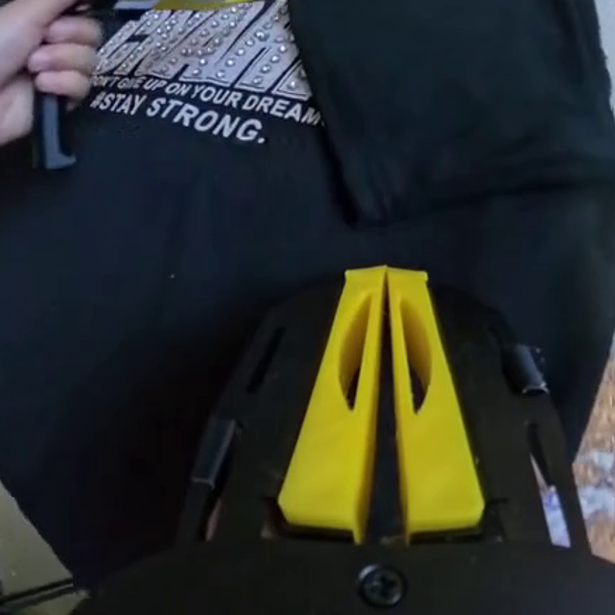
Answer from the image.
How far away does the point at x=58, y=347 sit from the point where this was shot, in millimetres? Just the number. 215
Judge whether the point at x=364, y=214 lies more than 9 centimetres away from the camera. Yes.
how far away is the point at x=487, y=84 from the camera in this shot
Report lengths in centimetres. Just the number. 17.8
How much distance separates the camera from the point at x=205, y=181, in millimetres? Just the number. 212
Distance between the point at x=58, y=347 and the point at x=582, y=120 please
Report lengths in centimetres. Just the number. 32.0
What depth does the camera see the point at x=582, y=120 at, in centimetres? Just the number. 15.6
